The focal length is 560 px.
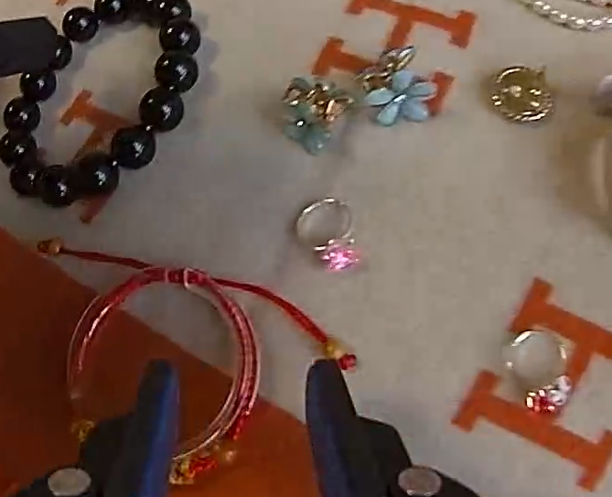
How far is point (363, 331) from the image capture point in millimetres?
150

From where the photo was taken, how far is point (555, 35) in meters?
0.168

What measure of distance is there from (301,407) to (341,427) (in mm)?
57

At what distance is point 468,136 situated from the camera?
162mm

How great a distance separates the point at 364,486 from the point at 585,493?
3.40 inches

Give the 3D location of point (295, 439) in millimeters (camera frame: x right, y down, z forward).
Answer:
(-2, 51, 144)

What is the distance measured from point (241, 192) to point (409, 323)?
0.065 metres

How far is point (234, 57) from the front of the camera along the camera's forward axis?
189 millimetres

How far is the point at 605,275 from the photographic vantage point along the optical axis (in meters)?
0.141

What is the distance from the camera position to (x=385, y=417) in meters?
0.142

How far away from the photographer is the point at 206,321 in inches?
6.27

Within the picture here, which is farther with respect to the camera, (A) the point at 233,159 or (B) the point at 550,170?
(A) the point at 233,159

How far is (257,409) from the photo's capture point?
0.486ft

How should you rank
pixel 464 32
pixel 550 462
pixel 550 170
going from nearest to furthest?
pixel 550 462 < pixel 550 170 < pixel 464 32

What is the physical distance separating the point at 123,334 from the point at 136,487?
9.5 cm

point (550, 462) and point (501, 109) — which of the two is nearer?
point (550, 462)

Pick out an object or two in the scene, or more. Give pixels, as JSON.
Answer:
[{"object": "red bangle", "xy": [160, 369]}]

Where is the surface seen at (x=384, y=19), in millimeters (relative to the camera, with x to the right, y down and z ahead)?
(29, -79, 182)
